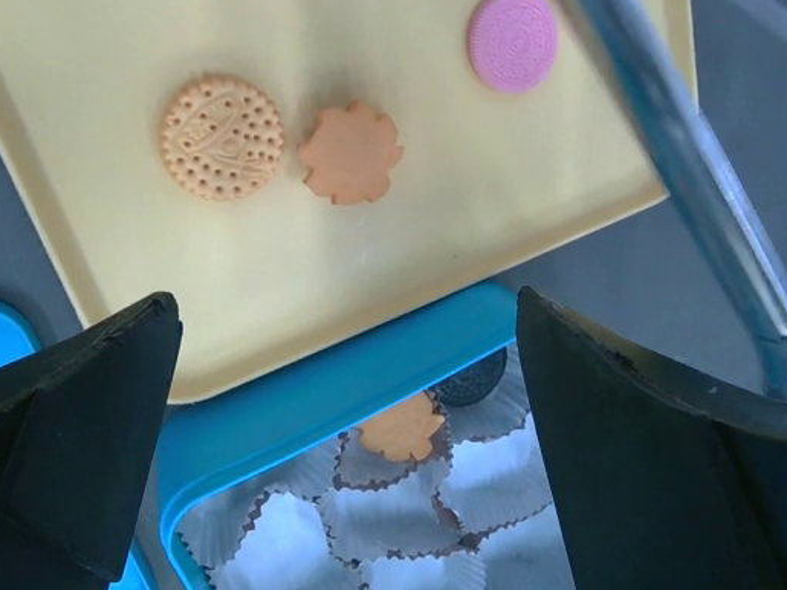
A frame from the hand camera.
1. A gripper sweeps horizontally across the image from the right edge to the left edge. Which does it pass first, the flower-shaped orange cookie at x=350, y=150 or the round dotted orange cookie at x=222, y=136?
the flower-shaped orange cookie
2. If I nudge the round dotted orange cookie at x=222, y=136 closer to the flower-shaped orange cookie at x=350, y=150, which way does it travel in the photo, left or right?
right
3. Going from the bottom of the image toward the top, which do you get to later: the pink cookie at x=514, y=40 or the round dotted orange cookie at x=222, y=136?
the pink cookie
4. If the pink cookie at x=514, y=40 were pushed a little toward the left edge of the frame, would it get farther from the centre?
no
